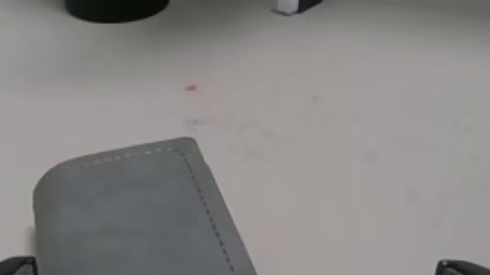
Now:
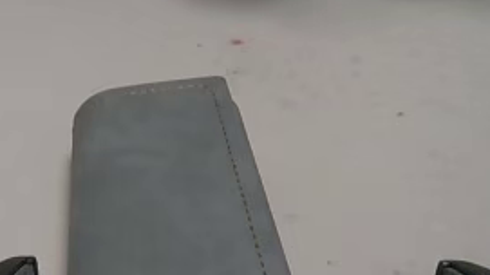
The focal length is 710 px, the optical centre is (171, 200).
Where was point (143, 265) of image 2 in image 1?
out of view
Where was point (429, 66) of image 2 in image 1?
[392, 102]
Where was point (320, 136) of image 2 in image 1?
[294, 188]
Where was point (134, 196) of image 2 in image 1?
out of view
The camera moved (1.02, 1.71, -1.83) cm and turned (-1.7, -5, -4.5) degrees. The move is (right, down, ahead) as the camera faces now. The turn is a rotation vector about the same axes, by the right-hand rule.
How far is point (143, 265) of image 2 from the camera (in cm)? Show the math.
Same point in image 1: out of view, so can't triangulate
Depth ≈ 18.1 cm
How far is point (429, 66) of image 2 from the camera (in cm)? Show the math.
Same point in image 1: (392, 102)
Lens distortion: small
Corrected for the turn = (392, 102) rotated by (1.7, 5, 4.5) degrees = (471, 98)
Disparity in x = 471 − 429 = 42 px
Pixels from centre = 471 − 171 = 300 px
Depth = (focal length × move right − pixels from centre × move ahead) / disparity = (710 × 1.02 − 300 × (-1.83)) / 42 = (724.2 − (-549)) / 42 = 1273.2 / 42 = 30.3 cm
